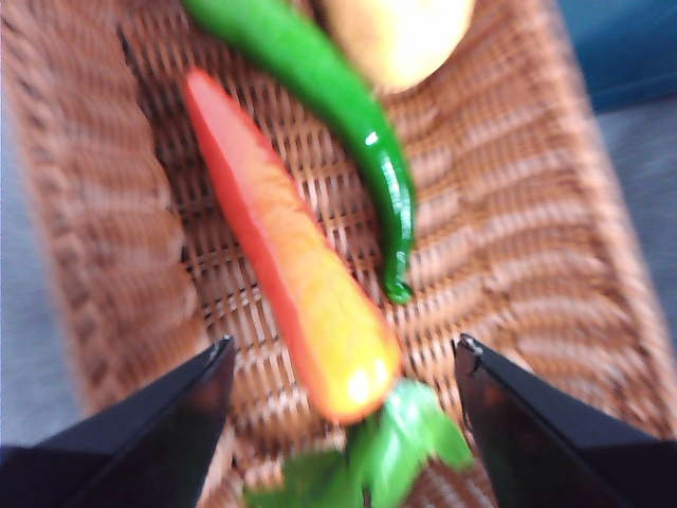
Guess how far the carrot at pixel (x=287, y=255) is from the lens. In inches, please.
7.0 inches

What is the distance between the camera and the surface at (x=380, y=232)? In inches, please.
8.6 inches

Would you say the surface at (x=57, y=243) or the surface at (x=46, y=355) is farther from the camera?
The surface at (x=46, y=355)

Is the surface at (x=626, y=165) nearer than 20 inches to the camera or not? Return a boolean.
True

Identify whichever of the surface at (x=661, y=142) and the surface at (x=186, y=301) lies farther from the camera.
The surface at (x=661, y=142)

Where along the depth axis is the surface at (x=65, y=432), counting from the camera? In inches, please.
3.3 inches

